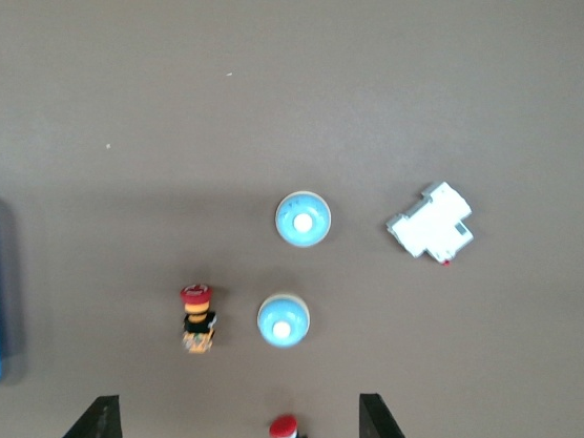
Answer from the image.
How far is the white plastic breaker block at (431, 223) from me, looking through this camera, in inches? That's 17.1 in.
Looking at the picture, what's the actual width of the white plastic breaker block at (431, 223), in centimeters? Probably around 8.0 cm.
